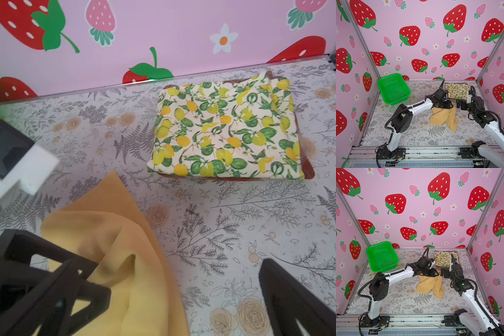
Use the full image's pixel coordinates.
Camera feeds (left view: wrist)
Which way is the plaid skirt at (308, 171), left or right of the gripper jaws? Right, no doubt.
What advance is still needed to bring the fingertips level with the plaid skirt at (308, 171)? Close to 19.1 cm.
